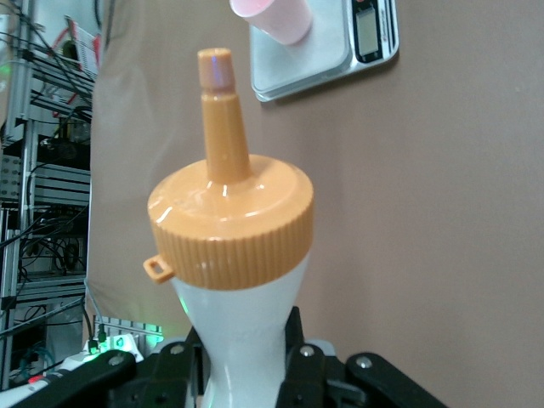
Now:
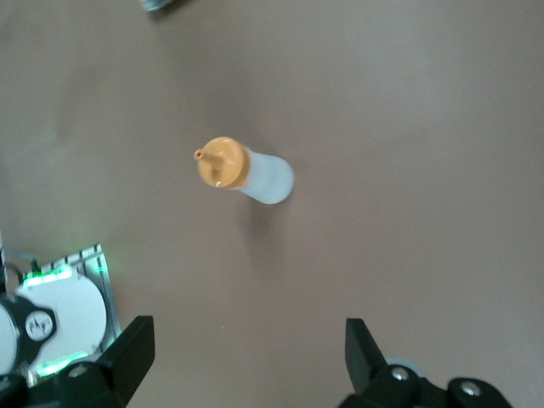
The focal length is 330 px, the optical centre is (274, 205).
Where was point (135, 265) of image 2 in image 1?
hidden
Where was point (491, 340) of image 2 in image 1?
out of view
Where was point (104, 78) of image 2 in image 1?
[202, 155]
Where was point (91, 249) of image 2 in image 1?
[153, 327]
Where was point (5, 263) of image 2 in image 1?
[86, 296]
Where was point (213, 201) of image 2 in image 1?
hidden
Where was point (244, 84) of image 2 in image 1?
[351, 230]
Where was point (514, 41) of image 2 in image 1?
out of view
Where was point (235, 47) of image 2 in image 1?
[352, 178]
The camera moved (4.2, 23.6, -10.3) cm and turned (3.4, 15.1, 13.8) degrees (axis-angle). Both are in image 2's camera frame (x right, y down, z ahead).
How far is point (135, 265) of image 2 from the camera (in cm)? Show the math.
In image 1: hidden, so can't triangulate
Depth ~ 57.5 cm
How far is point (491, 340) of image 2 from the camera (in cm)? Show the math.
In image 1: out of view, so can't triangulate
Depth ~ 39.1 cm
